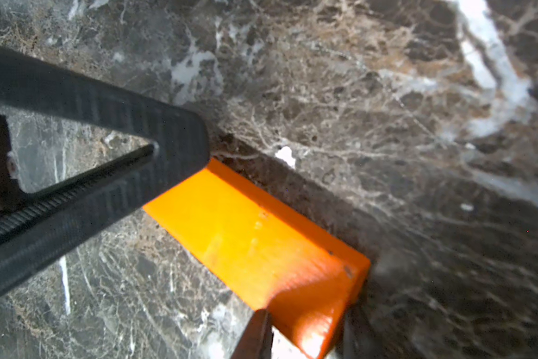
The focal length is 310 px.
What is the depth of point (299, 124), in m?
0.113
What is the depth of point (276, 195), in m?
0.115
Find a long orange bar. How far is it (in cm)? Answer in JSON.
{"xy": [293, 271], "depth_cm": 9.4}
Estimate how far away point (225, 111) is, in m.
0.130
